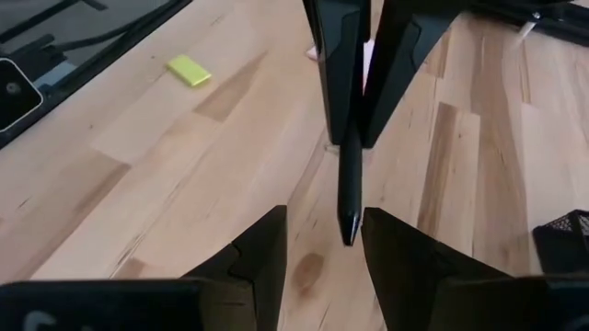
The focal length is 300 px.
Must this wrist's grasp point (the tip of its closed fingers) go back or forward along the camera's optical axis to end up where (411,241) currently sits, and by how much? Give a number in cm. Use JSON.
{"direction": "back", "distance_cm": 3.5}

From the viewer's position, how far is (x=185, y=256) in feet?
0.649

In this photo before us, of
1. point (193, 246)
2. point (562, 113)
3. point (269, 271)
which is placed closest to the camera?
point (269, 271)

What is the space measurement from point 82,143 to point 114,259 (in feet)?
0.344

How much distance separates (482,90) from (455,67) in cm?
4.3

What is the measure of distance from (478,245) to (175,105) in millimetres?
280

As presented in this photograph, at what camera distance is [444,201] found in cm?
24.6

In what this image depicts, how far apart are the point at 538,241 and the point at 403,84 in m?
0.210

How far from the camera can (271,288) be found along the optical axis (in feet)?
0.244

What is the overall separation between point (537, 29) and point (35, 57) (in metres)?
0.585

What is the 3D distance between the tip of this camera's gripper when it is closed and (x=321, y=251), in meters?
0.111

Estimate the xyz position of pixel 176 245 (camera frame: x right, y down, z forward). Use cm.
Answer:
(-8.4, 5.4, 20.1)

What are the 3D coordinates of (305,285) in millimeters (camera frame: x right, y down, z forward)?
(3, 79, 197)

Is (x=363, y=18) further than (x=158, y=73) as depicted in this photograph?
No

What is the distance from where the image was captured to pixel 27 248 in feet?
0.612

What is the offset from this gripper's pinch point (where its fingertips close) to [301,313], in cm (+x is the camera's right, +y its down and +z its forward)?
(-1.0, 7.5, 7.8)

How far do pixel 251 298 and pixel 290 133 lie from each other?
0.218 meters

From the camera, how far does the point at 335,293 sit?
19.6 centimetres

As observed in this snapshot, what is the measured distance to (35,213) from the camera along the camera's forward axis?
0.660 ft

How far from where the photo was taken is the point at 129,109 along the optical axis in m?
0.260

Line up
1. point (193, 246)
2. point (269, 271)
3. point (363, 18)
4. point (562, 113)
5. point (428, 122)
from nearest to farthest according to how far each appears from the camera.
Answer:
point (269, 271) < point (363, 18) < point (193, 246) < point (428, 122) < point (562, 113)

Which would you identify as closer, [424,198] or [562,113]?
[424,198]

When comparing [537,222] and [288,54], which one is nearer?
[537,222]

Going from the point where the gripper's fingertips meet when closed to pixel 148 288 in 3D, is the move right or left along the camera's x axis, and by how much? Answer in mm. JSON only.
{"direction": "left", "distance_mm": 28}

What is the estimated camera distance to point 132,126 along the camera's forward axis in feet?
0.823

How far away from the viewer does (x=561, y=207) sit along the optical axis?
258mm

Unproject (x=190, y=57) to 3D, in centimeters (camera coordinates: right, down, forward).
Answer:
(-11.4, -11.3, 30.8)
